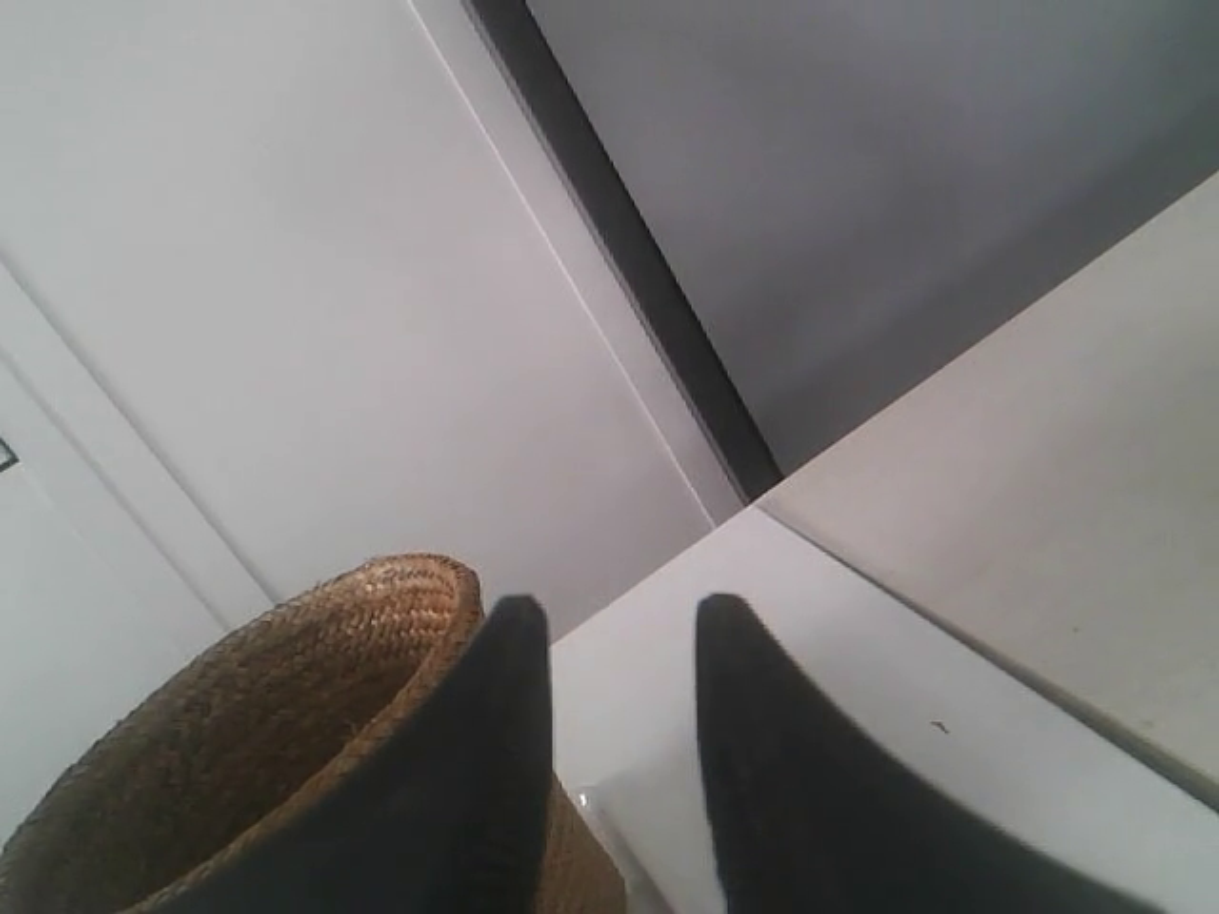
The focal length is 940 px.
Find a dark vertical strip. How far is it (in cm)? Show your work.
Location: (629, 250)
Edges: (604, 252), (647, 229)
Size in the image = sqrt((647 - 604)^2 + (252 - 229)^2) = 49 px
Physical size: about 6.3 cm
Distance from the camera = focal length * physical size / size in the image = 940 * 6.3 / 49 = 120.9 cm
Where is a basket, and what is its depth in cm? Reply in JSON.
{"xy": [250, 745], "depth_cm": 60.4}
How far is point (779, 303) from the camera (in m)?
1.204
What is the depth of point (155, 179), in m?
1.087
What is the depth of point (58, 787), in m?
0.514
